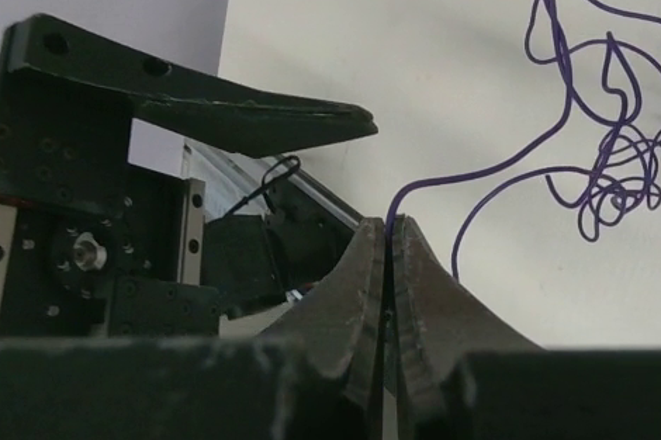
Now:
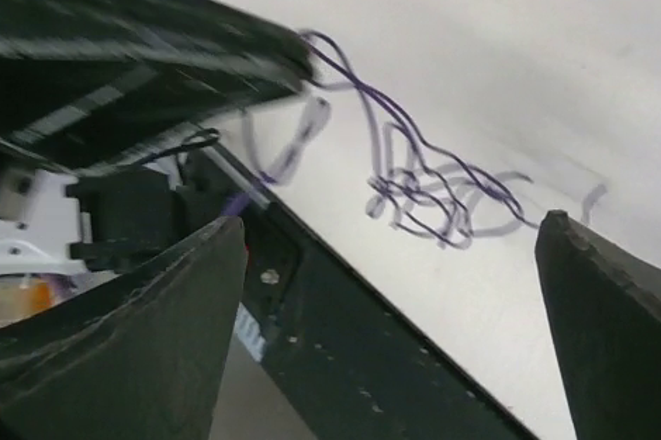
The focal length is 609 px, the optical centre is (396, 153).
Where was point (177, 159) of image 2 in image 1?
[266, 192]
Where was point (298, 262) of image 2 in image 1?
hidden
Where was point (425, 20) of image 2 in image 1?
[491, 31]
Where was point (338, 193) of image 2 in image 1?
[430, 212]
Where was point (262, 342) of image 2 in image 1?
hidden
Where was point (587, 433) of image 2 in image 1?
on the gripper
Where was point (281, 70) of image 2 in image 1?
moved
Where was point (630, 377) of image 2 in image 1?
on the gripper
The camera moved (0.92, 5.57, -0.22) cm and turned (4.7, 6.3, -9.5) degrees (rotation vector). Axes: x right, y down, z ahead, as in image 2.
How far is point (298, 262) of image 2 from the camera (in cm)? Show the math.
Same point in image 1: hidden, so can't triangulate
Depth: about 51.3 cm
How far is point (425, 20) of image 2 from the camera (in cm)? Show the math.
Same point in image 1: (491, 31)
Lens distortion: small
With the camera's turn undone = (491, 31) rotated by (-4.7, -6.3, 9.5) degrees = (437, 95)
Disparity in y = 95 - 20 = 75 px
Pixels from centre = 95 - 153 = -58 px
Depth = (focal length * move down - pixels from centre * move ahead) / disparity = (609 * 5.57 - (-58) * (-0.22)) / 75 = (3392.13 - 12.76) / 75 = 3379.37 / 75 = 45.1 cm
